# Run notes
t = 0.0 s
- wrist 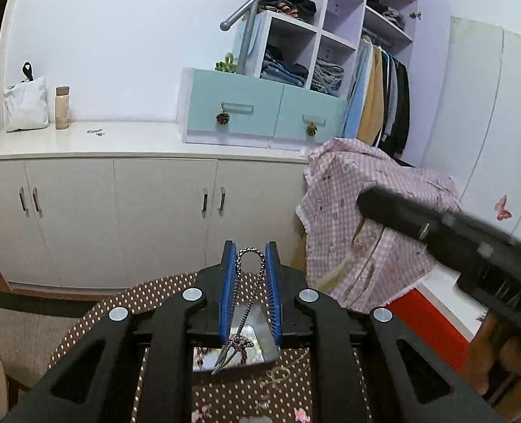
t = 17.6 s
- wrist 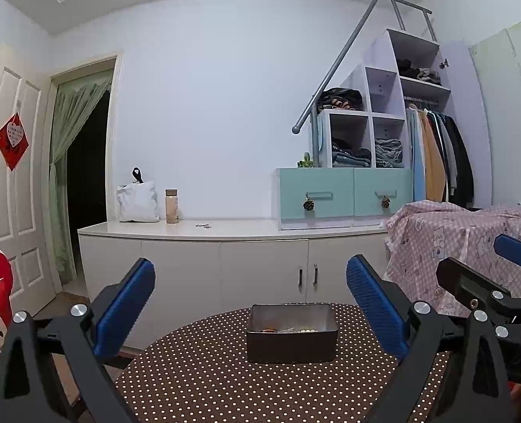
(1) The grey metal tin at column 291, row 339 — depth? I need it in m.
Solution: 0.324
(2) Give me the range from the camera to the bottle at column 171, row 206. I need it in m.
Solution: 1.304
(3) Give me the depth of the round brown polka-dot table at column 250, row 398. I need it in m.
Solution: 0.258
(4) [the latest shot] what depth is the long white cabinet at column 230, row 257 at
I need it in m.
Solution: 1.009
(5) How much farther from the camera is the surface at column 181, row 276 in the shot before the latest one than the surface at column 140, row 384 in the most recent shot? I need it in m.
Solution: 0.157
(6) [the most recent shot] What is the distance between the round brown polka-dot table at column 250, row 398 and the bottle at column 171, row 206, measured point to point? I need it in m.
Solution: 1.187
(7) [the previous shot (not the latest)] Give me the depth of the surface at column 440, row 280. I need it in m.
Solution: 0.984
